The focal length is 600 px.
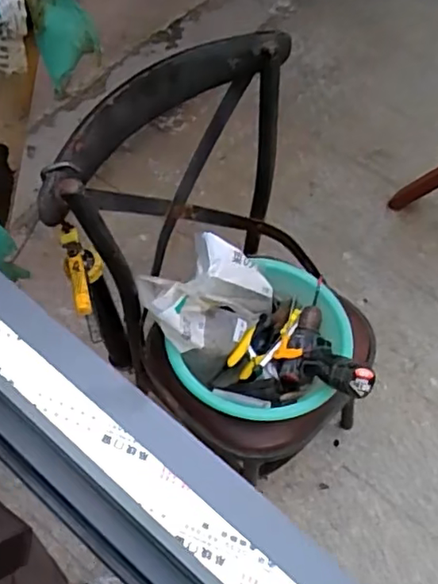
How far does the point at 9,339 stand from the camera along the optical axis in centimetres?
33.3

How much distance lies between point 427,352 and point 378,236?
394mm

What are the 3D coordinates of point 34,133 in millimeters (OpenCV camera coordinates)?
(-589, -497, 1909)

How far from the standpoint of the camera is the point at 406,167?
6.956ft

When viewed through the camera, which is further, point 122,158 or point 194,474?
point 122,158

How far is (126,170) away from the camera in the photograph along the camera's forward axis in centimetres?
192.8

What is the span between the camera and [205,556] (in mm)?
275

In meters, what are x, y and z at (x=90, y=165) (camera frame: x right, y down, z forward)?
(-0.193, -0.186, 0.899)

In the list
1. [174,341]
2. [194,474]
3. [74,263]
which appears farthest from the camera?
[174,341]

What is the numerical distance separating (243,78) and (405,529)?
1.08 meters

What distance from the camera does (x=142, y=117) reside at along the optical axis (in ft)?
3.07

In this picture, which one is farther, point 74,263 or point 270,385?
point 270,385

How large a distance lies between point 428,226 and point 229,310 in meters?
1.10

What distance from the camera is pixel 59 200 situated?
2.615 ft

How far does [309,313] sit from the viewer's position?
3.531 feet

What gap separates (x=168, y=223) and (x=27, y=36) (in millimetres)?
419

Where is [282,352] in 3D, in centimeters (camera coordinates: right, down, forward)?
(11.0, 10.9, 104.8)

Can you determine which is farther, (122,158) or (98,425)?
(122,158)

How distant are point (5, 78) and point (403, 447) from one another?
48.71 inches

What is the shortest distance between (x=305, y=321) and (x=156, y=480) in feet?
2.61

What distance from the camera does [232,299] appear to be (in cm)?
105.2

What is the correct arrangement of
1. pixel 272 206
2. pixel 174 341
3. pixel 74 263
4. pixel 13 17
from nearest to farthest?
pixel 13 17
pixel 74 263
pixel 174 341
pixel 272 206

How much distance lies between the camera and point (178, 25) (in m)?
2.14
